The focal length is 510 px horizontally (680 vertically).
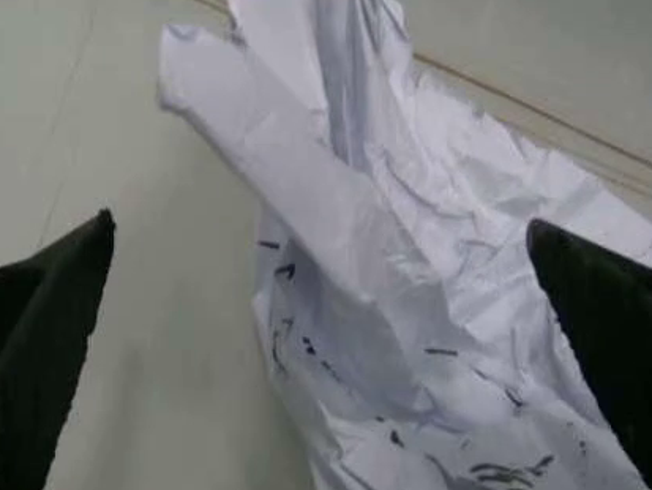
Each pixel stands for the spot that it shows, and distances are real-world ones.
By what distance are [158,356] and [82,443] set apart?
0.081 feet

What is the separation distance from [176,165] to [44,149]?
4.3 centimetres

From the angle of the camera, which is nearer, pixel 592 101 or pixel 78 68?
pixel 78 68

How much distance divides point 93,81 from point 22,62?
28 millimetres

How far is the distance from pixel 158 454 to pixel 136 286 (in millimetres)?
39

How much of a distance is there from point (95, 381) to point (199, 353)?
0.027m

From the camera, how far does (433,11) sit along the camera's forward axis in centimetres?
30.0

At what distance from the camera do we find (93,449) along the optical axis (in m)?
0.112

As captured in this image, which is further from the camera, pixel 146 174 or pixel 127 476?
pixel 146 174

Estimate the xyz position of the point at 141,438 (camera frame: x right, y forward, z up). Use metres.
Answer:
(-0.043, 0.116, -0.034)

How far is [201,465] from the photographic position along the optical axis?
117mm

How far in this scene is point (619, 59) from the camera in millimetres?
327

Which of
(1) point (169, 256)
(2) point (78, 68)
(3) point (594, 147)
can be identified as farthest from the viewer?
(3) point (594, 147)

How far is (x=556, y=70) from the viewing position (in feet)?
0.966

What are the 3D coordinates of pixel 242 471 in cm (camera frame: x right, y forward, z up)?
(-2.0, 11.9, -4.0)

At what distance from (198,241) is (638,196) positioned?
0.630ft

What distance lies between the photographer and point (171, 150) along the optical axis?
0.574 ft

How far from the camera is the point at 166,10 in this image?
0.229 meters

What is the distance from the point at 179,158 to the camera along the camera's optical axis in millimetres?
174

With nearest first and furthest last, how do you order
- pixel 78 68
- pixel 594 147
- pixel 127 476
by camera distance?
pixel 127 476
pixel 78 68
pixel 594 147

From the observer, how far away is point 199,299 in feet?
0.470

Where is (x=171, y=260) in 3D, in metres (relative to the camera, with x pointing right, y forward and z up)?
(-0.046, 0.148, -0.003)

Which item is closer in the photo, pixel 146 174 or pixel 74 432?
pixel 74 432
